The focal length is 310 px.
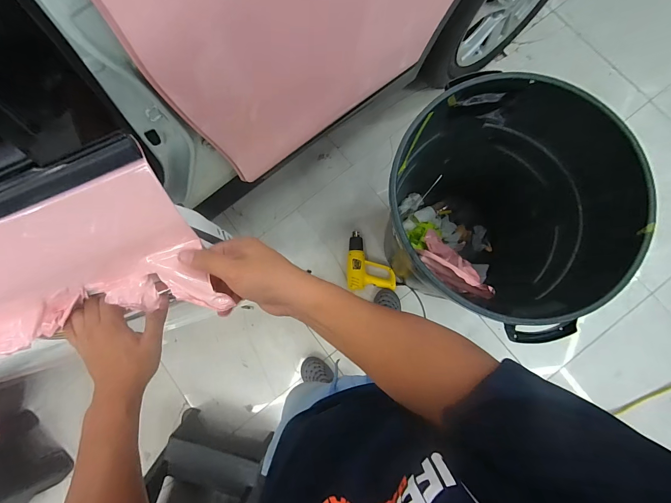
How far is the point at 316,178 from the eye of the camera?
1.401 metres

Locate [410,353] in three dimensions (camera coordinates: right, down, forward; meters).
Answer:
(0.074, 0.102, 0.315)

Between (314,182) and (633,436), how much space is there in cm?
128.7

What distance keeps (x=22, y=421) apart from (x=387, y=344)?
1.748m

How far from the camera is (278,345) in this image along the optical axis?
4.273ft

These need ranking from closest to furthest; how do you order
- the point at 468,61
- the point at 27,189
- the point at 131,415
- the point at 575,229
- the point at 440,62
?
the point at 27,189, the point at 131,415, the point at 575,229, the point at 440,62, the point at 468,61

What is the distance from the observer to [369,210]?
1.374 meters

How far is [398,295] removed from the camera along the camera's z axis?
130.4cm

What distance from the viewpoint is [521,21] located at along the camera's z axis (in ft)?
4.374

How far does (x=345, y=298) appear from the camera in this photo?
32.6cm

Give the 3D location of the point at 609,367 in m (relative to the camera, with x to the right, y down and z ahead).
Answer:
(1.081, 0.458, 1.255)

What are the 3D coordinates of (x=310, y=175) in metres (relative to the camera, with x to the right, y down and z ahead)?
(-0.112, -0.338, 1.397)

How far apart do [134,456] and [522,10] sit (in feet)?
5.887

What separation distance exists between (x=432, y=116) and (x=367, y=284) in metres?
0.732

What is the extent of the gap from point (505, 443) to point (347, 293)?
0.181 metres

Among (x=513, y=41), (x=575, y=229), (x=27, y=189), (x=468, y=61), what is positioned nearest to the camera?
(x=27, y=189)

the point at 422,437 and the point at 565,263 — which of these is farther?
the point at 565,263

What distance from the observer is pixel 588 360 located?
1315 millimetres

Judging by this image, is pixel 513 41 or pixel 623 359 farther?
pixel 513 41

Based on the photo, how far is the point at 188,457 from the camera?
3.708ft

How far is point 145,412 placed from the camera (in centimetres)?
129.0

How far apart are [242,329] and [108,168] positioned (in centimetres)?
115.5

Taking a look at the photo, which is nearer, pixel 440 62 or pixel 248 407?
pixel 440 62
